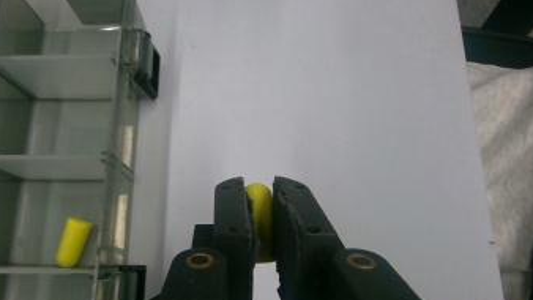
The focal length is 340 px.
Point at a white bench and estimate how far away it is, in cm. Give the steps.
Position in the image: (336, 98)
Edges: (140, 147), (480, 160)
Apparent size = √((480 - 140)² + (160 - 147)²) = 340 px
True size ≈ 18.9 cm
Depth = focal length · true size / apparent size = 340 · 18.9 / 340 = 18.9 cm
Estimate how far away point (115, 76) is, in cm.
15.9
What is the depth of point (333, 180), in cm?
18.6
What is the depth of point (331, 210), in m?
0.183
